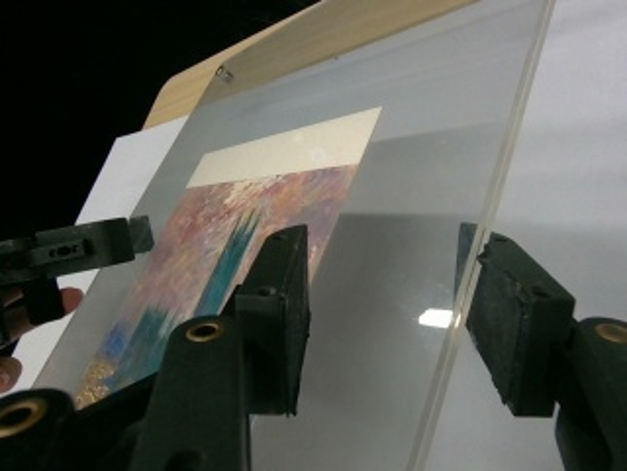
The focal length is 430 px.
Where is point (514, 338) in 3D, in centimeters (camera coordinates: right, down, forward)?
(3.4, 1.7, 6.9)

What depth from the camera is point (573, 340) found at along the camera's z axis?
0.064 metres

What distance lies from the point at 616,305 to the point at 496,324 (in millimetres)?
61

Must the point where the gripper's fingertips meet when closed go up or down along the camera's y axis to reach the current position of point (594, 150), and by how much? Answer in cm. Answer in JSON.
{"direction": "up", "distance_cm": 3.4}

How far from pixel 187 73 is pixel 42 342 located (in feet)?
1.116

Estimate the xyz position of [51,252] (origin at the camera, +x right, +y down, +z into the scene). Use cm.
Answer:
(-12.7, 0.8, 21.9)

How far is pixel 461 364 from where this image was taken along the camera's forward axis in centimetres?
12.5

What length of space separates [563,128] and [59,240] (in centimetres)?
23.1

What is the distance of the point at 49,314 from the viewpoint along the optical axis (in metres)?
0.269

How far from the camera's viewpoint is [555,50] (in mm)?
152

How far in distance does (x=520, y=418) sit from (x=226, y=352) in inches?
3.86

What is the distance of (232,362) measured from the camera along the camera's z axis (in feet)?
0.205

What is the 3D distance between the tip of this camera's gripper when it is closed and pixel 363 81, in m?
0.155

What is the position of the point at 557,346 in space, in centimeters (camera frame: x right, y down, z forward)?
(3.9, 1.8, 6.5)

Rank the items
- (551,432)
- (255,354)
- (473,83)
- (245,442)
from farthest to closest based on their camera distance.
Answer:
(473,83), (551,432), (255,354), (245,442)

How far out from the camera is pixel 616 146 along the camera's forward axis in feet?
0.410

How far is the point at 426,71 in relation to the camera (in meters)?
0.205

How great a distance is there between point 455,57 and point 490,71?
26 millimetres

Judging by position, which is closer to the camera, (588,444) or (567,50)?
(588,444)

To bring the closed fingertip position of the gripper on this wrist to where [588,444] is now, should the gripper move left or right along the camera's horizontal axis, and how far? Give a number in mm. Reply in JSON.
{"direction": "right", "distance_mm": 20}

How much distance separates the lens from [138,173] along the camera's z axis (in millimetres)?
458

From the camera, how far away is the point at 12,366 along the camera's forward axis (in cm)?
25.0

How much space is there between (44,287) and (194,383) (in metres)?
0.248

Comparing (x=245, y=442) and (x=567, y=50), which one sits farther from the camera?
(x=567, y=50)

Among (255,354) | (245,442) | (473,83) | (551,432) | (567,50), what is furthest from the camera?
(473,83)

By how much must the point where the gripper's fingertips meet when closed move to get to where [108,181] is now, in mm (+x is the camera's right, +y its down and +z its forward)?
(-257, -70, 408)

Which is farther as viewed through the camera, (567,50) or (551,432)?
(567,50)
